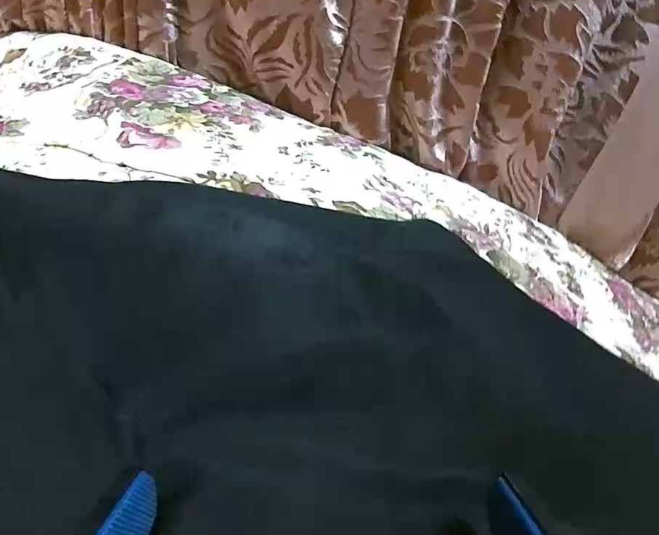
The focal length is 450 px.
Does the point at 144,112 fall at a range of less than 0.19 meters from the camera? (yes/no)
No
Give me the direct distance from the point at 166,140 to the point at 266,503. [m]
0.312 meters
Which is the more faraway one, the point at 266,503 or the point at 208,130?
The point at 208,130
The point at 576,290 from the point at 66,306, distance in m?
0.443 meters
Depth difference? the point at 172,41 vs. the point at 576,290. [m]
0.115 meters
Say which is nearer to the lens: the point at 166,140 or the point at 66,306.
The point at 66,306
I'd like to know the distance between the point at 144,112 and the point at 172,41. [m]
0.217 meters
